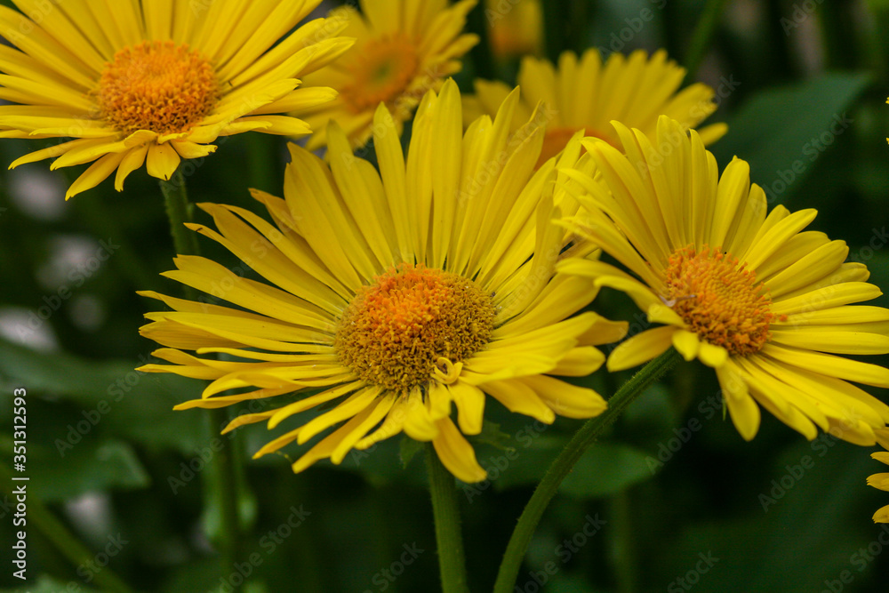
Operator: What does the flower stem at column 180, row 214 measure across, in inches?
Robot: It's about 0.1 inches across.
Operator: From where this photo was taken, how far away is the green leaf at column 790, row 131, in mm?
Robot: It's roughly 205 millimeters from the lens.
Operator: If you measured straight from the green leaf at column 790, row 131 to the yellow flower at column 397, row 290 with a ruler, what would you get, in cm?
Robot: Somewhere around 7.9 centimeters.
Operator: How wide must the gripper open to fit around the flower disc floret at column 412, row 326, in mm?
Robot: About 20 millimeters, judging by the image.
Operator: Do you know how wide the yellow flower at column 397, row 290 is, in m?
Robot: roughly 0.055 meters
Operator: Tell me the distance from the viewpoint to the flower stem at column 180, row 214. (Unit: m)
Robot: 0.154 meters.
